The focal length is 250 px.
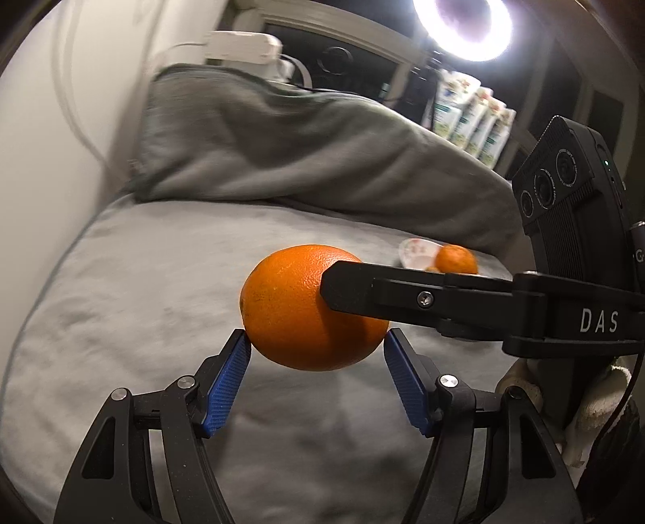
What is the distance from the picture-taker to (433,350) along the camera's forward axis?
23.2cm

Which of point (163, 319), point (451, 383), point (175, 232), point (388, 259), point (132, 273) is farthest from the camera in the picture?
point (388, 259)

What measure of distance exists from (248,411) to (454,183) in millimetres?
473

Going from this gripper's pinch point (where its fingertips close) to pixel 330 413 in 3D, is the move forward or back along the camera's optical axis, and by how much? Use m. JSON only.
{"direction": "forward", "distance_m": 0.026}

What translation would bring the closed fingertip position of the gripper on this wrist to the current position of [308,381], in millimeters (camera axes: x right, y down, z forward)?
(-6, 51, 43)

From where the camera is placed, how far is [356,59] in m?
0.799

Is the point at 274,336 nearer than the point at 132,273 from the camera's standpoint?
Yes

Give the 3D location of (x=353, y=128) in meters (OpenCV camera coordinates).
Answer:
(0.054, -0.208, 0.327)

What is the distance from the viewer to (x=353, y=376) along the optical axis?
18.7 cm

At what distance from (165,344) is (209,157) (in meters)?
0.264

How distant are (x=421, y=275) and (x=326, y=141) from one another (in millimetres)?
317

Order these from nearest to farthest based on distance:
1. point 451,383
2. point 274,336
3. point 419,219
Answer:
point 451,383, point 274,336, point 419,219

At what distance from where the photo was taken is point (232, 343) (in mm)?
101

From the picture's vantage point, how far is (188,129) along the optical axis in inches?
10.71

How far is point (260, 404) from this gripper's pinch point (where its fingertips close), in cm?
7.2

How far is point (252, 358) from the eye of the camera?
6.87 inches

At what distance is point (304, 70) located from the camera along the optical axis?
0.293m

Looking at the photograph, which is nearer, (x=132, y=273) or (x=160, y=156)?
(x=132, y=273)

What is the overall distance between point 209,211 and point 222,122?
129 mm

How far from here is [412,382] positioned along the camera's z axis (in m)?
0.079

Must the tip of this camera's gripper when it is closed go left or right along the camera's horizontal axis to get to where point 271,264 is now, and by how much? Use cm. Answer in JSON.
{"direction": "left", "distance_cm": 2.0}

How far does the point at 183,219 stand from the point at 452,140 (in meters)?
0.647

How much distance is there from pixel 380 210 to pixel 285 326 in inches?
14.26

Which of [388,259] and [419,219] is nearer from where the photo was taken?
[388,259]

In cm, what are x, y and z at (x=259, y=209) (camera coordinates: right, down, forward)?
(-8.3, -8.4, 34.3)

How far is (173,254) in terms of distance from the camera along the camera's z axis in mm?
229

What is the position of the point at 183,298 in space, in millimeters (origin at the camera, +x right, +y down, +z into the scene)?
(-117, 27, 193)
